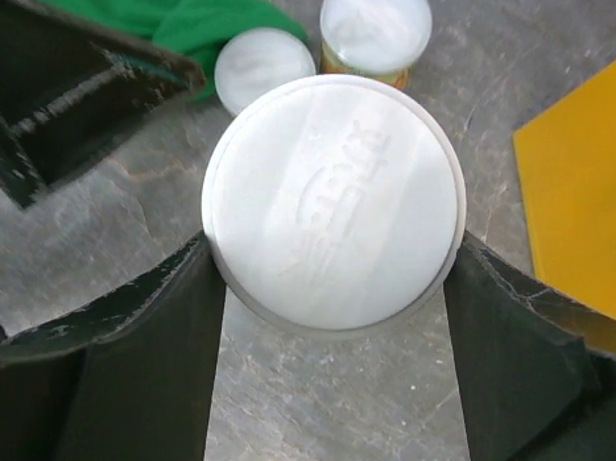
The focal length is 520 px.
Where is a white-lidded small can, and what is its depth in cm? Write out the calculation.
Location: (376, 21)
Opposite edges: (320, 13), (430, 35)
Apparent size = √((430 - 320)² + (35 - 13)²) = 112 px
True size ≈ 7.5 cm
Depth = focal length × true size / apparent size = 520 × 7.5 / 112 = 34.8 cm
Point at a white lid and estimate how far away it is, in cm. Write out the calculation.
Location: (335, 195)
Opposite edges: (215, 260), (451, 150)
Apparent size = √((451 - 215)² + (260 - 150)²) = 260 px
True size ≈ 6.4 cm
Depth = focal length × true size / apparent size = 520 × 6.4 / 260 = 12.8 cm
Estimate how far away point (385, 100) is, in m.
0.126
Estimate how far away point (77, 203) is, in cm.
39.0
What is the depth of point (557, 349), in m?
0.069
